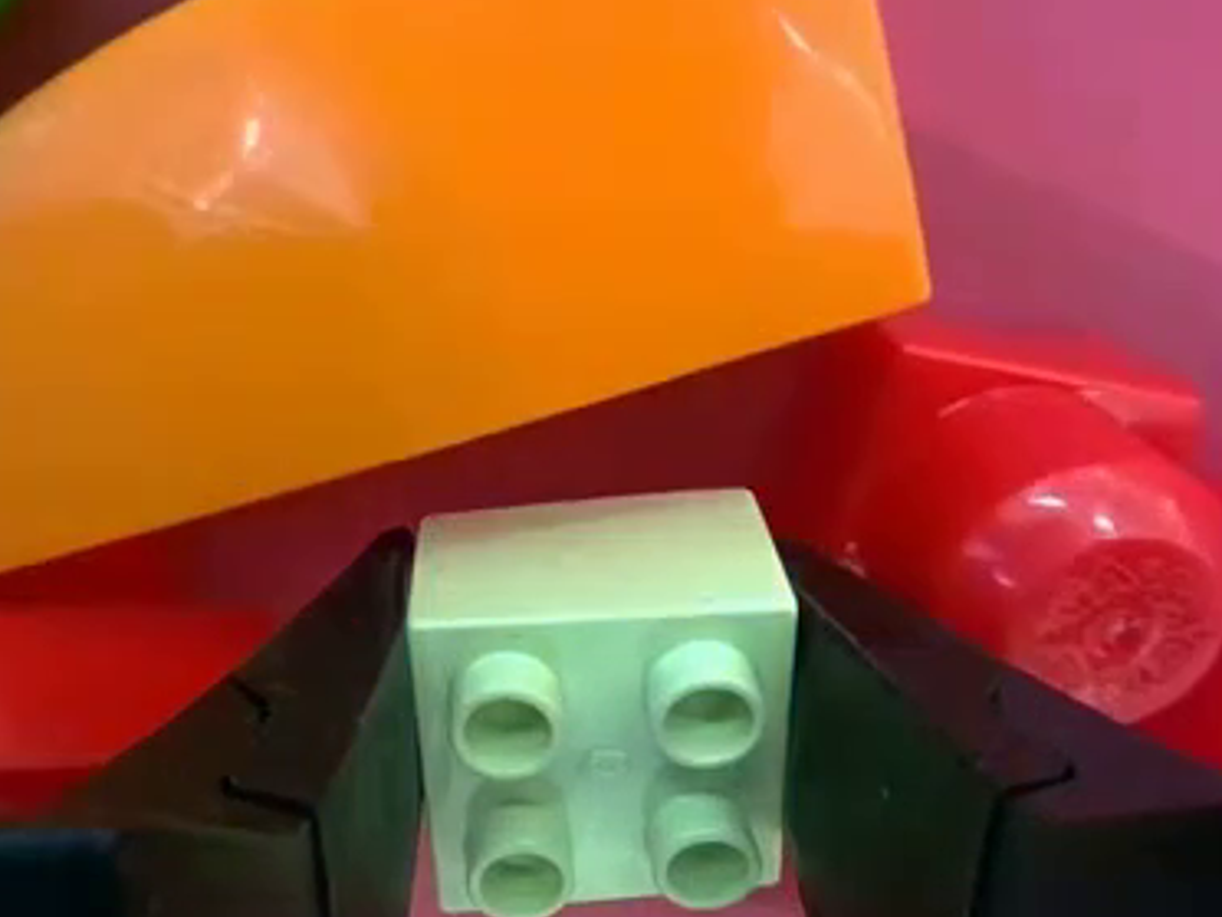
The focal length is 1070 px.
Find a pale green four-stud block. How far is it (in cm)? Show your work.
Location: (602, 701)
Opposite edges: (592, 502), (621, 899)
Size in pixels = sqrt((621 - 592)^2 + (899 - 502)^2) = 398 px
True size: about 3.5 cm
Depth = focal length * true size / size in pixels = 1070 * 3.5 / 398 = 9.4 cm
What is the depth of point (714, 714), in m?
0.088
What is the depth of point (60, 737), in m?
0.087
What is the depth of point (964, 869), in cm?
6.3
